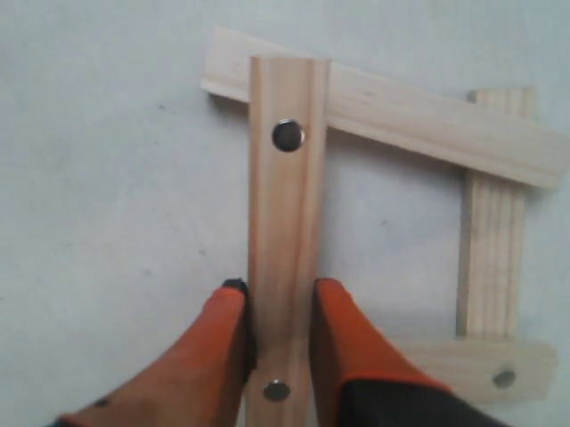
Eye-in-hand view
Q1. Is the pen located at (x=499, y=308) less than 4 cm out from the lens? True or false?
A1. pen not found

Q2. Point to a plain slat.
A2. (x=419, y=121)

Q3. Which of these is closer to the viewer: point (x=443, y=293) or the wooden stick located at (x=287, y=205)?
A3. the wooden stick located at (x=287, y=205)

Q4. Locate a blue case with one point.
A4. not in this picture

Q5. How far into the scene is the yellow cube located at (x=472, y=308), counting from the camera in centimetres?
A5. not in this picture

